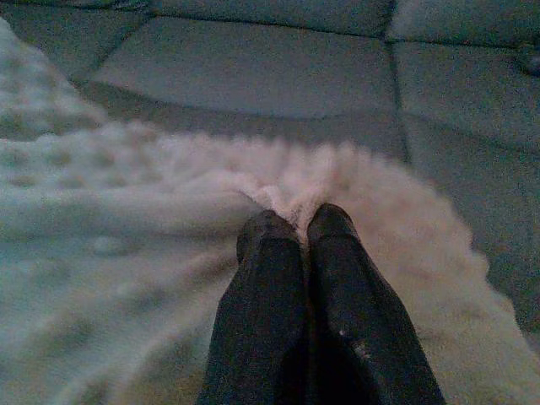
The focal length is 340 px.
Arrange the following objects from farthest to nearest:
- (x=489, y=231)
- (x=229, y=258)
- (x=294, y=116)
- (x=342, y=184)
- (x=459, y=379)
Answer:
(x=294, y=116) > (x=489, y=231) > (x=342, y=184) > (x=229, y=258) > (x=459, y=379)

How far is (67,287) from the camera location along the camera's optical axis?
0.280ft

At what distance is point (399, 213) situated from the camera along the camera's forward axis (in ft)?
0.425

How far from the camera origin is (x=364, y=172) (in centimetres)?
14.3

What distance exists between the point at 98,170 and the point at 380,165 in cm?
11.6

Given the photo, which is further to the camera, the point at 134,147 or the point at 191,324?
the point at 134,147

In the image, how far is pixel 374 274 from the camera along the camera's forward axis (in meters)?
0.067

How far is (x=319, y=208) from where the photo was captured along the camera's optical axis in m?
0.093

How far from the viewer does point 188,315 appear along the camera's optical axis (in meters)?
0.084

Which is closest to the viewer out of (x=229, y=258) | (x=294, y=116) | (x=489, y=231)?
(x=229, y=258)

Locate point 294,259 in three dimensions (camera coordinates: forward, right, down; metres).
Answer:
(0.069, 0.005, 0.012)

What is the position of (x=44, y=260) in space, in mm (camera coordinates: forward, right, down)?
(89, -59, 16)

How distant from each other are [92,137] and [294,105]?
45.9 centimetres

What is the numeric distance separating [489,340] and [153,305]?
8.6cm

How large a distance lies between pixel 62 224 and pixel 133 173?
0.036 meters

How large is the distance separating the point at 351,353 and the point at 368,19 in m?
0.835

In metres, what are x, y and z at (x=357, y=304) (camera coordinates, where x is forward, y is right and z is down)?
(0.061, 0.016, 0.019)

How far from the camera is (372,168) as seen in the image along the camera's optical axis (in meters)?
0.148

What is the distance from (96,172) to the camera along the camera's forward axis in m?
0.117

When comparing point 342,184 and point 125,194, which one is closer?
point 125,194

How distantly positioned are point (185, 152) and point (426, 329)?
0.363 ft

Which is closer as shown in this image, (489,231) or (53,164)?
(53,164)

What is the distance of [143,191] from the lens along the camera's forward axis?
109mm
